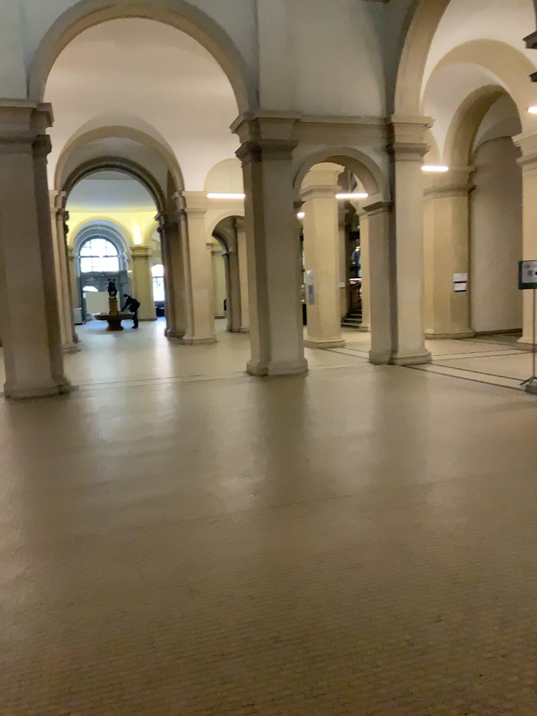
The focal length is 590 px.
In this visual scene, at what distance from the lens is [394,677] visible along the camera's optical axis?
2355mm

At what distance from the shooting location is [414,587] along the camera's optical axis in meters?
3.02

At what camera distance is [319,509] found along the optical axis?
413cm

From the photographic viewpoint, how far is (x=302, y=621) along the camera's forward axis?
2.76m

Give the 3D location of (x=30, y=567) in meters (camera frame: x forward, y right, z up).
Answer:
(3.40, -1.35, -1.25)

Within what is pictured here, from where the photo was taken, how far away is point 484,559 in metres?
3.29

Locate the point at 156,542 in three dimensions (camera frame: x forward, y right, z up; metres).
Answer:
(3.66, -0.68, -1.19)

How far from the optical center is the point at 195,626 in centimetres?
275

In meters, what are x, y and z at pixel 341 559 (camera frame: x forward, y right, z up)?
(3.37, 0.42, -1.19)

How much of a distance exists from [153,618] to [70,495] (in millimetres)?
1991

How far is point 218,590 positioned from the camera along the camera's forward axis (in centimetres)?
307

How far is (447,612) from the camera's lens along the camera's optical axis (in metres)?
2.78

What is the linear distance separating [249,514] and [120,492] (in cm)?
113

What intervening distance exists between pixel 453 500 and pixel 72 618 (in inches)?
102

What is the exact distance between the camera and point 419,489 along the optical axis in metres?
4.40
